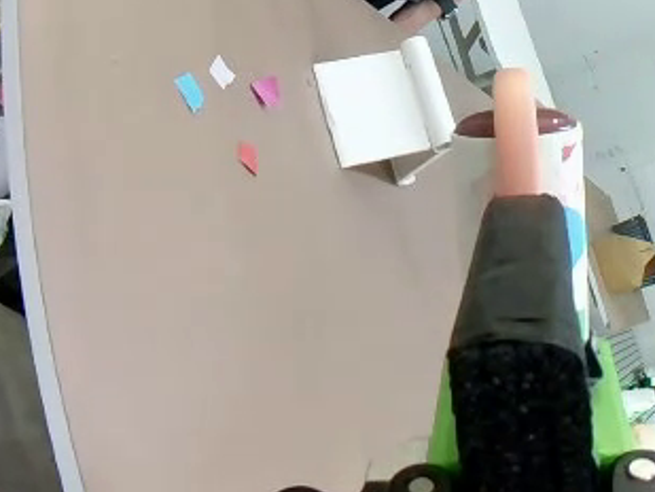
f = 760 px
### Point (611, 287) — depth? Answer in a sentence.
The photo places point (611, 287) at a depth of 247.0 centimeters.

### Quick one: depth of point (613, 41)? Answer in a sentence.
The z-distance from the camera to point (613, 41) is 421.3 centimeters.

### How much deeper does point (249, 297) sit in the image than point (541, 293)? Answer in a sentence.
Point (249, 297) is farther from the camera than point (541, 293) by 37.5 centimeters.

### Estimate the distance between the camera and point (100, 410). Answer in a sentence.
The range from the camera to point (100, 410) is 35.3 centimeters.

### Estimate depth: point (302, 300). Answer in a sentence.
From the viewpoint of this photo, point (302, 300) is 54.3 centimeters away.

